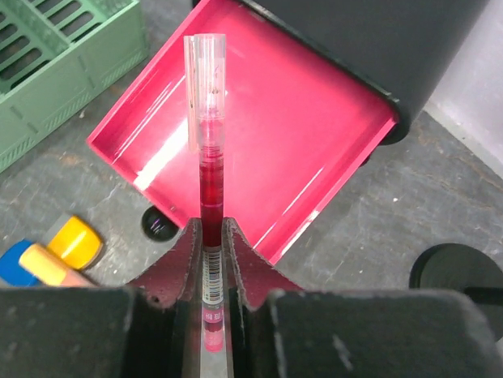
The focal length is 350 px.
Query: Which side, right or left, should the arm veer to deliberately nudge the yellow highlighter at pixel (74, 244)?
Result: left
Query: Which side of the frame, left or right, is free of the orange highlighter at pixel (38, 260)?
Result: right
